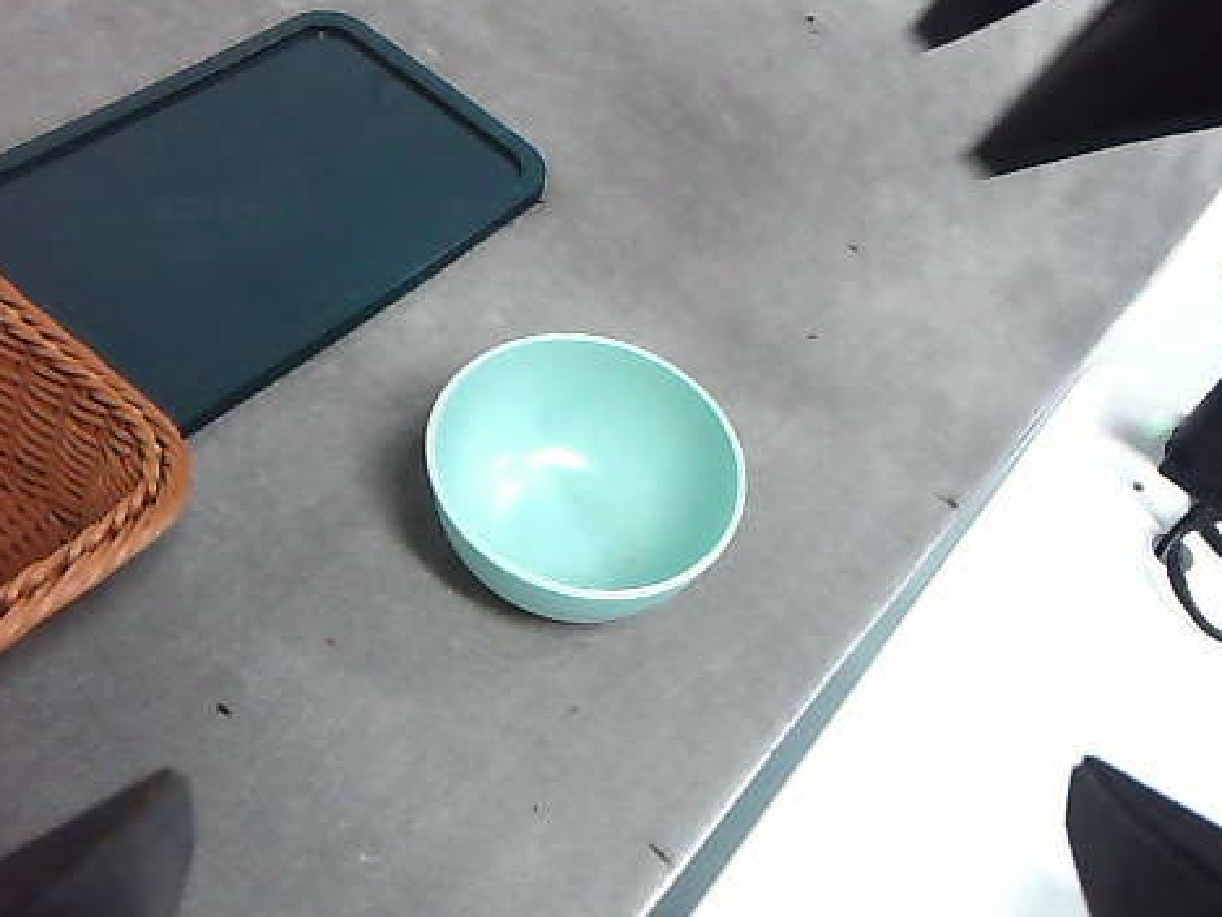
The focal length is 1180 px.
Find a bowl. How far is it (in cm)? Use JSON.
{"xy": [590, 483], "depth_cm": 48.8}
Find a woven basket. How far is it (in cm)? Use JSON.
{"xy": [56, 470], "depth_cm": 41.4}
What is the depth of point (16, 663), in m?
0.400
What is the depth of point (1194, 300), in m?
0.652
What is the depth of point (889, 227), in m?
0.634
